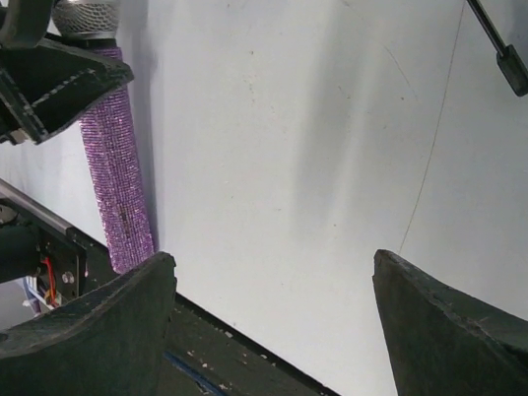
Prompt: What's the remaining forward stroke to the purple glitter microphone? Round it.
Response: 20 centimeters

Prompt: For alignment with the purple glitter microphone, is a left correction of the hand required?
Response: yep

